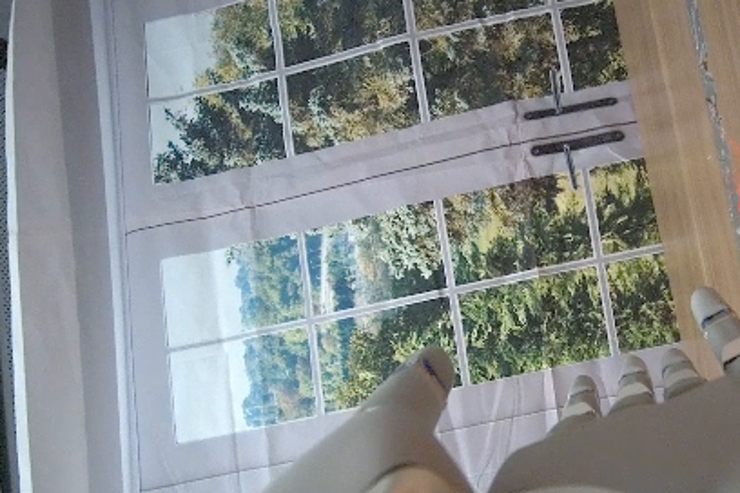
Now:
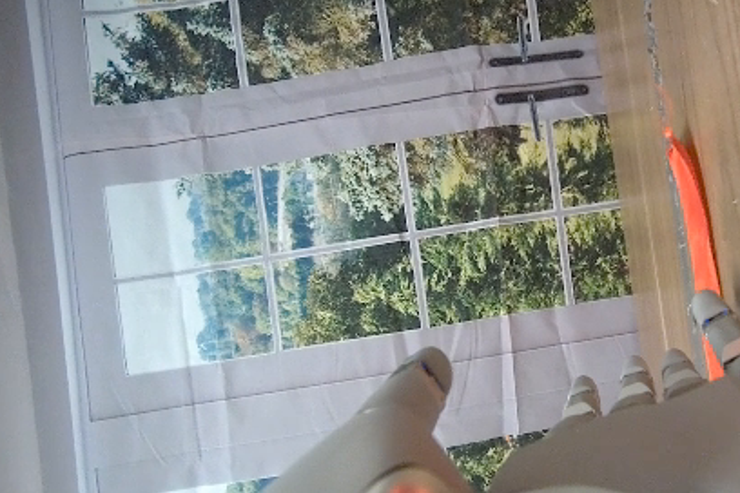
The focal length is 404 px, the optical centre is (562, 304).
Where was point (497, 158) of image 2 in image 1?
[535, 209]
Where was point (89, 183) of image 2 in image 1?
[147, 257]
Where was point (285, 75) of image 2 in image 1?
[328, 142]
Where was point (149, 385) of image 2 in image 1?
[196, 453]
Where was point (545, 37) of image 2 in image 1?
[578, 87]
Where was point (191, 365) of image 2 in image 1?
[236, 431]
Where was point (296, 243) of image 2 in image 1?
[338, 305]
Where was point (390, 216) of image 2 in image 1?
[430, 273]
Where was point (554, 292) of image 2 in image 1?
[597, 343]
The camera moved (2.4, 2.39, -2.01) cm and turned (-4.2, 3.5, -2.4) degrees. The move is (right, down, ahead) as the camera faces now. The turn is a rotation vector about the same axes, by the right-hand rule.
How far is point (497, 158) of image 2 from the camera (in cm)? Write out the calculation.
Same point in image 1: (535, 209)
Lens distortion: small, but non-square pixels can throw off triangulation
Depth ~ 54.3 cm
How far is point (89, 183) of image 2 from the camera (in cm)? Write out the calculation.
Same point in image 1: (147, 257)
Lens distortion: small, but non-square pixels can throw off triangulation
Depth ~ 53.7 cm
